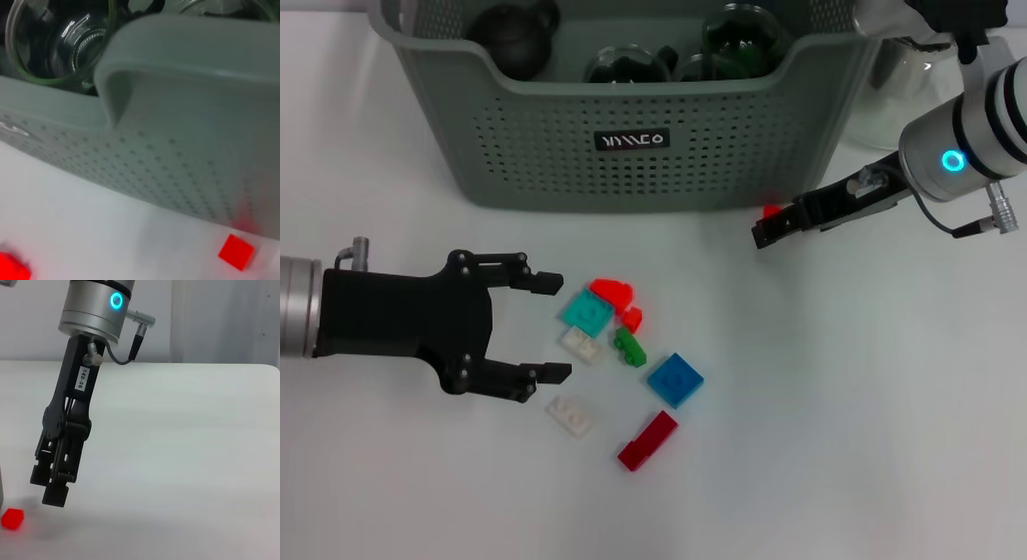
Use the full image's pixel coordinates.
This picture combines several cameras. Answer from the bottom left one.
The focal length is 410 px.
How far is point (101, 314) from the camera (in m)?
0.33
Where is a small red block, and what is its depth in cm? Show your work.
Pixel: (13, 519)
Edges: (0, 519), (23, 519)
Span in pixels = 23 - 0 = 23 px
True span ≈ 2.1 cm
Depth = focal length · true span / span in pixels = 410 · 2.1 / 23 = 37.4 cm
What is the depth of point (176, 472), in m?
0.46
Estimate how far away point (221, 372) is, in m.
0.74
